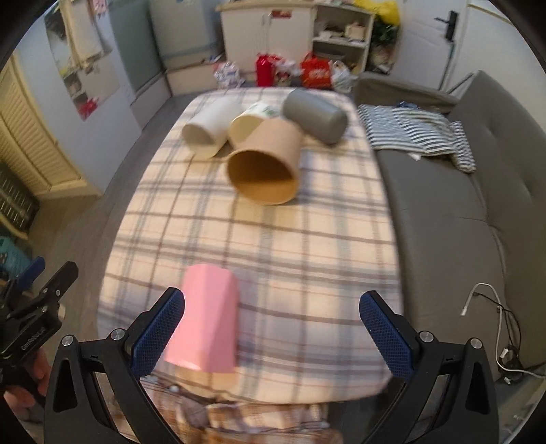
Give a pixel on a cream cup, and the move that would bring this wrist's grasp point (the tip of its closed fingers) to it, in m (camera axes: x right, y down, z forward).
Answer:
(252,121), offset (-0.031, -0.192, 0.144)

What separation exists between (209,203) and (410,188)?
1.897 feet

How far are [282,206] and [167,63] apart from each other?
1939 mm

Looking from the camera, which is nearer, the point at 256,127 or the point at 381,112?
the point at 256,127

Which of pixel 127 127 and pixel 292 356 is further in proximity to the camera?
pixel 127 127

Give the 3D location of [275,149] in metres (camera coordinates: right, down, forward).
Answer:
(0.002, -0.084, 0.210)

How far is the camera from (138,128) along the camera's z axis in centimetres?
118.9

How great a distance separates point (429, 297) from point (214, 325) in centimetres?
49.7

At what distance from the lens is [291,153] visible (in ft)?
0.738

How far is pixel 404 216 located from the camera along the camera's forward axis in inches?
19.76

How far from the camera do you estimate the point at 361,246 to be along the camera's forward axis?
0.242 metres

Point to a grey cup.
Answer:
(315, 114)

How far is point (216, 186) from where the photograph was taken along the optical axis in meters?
0.292

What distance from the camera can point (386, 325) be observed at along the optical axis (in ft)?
0.245

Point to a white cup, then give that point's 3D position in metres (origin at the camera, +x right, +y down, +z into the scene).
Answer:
(211,127), at (-0.090, -0.147, 0.270)

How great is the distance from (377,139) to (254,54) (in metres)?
1.400

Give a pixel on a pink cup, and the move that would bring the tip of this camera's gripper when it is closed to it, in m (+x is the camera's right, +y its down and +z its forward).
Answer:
(206,324), offset (-0.056, 0.041, 0.024)

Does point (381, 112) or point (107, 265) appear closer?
point (107, 265)

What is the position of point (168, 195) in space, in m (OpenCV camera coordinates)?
(-0.158, -0.052, 0.286)

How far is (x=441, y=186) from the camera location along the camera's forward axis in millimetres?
542

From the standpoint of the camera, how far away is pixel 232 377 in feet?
0.569

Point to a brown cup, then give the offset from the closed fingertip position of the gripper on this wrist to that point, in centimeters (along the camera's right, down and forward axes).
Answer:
(266, 163), offset (-1.2, -13.4, 17.1)

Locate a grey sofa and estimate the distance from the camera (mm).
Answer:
(450,218), 485 mm
